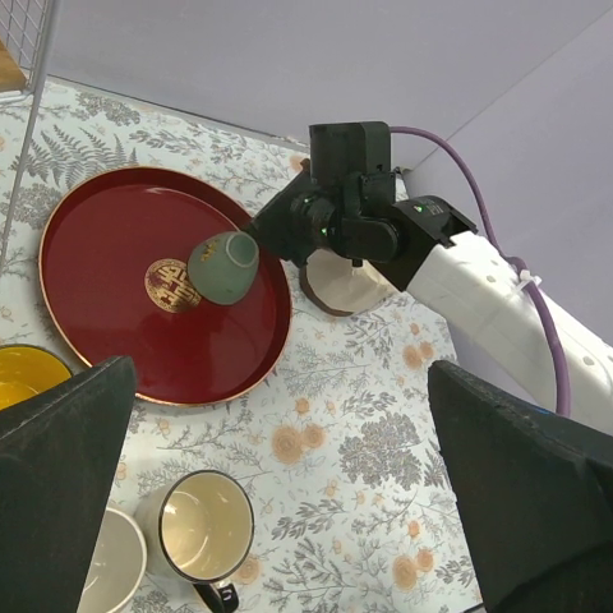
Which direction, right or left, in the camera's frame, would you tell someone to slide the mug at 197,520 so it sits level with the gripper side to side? right
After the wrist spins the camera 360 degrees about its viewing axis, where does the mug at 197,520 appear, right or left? left
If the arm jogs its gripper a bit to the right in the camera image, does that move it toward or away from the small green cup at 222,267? away from
